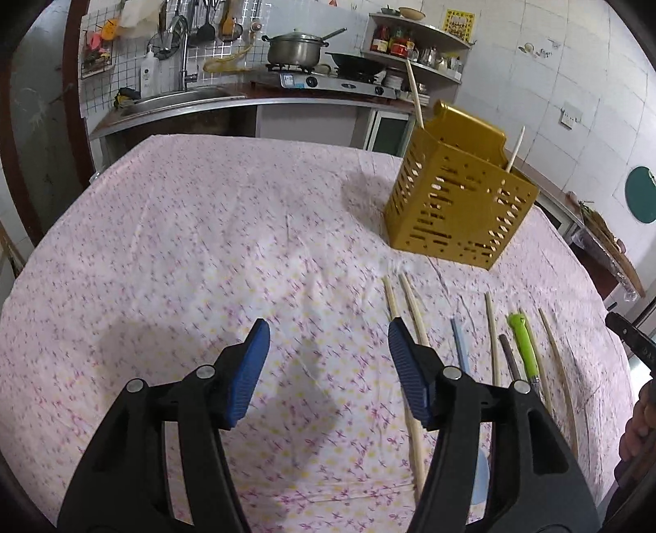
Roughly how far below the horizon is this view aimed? 46 deg
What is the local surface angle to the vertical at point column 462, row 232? 2 deg
